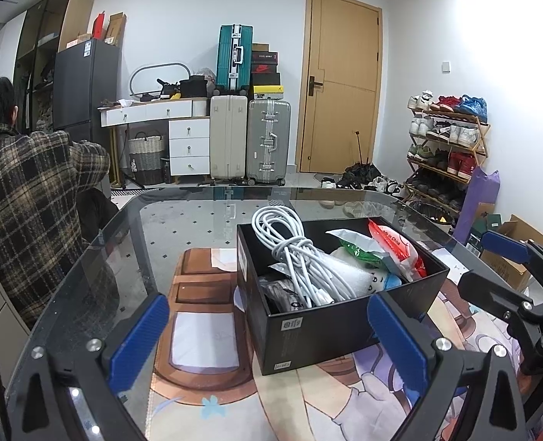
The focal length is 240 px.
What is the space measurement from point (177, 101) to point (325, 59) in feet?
4.986

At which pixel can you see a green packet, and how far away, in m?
[358, 251], 0.213 m

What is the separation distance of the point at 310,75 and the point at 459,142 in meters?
1.570

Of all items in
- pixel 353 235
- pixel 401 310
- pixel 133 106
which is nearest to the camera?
pixel 401 310

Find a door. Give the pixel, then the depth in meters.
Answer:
[340,84], 2.122 meters

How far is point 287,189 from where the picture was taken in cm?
60.0

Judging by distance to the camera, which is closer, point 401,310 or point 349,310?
point 401,310

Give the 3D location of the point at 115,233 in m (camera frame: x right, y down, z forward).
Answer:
(-0.261, 0.021, 0.336)

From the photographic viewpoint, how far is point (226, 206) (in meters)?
0.481

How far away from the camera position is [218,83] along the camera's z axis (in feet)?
5.321

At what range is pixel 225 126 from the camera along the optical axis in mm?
1749

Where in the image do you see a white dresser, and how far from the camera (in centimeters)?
[177,134], 173.0 centimeters

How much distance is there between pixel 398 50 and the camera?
1775mm

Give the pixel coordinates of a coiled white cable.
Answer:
(294,250)

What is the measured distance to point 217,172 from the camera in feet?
6.305

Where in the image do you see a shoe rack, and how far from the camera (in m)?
[449,142], 1.187 m

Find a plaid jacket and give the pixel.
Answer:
[19,200]

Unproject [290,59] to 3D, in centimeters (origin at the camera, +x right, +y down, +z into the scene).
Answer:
(19.1, -158.3, 194.5)

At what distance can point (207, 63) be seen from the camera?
1801 millimetres

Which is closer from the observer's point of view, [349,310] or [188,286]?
[349,310]

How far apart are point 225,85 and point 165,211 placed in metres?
1.605

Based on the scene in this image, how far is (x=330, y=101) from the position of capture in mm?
2203

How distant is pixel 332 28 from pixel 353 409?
278.6 centimetres
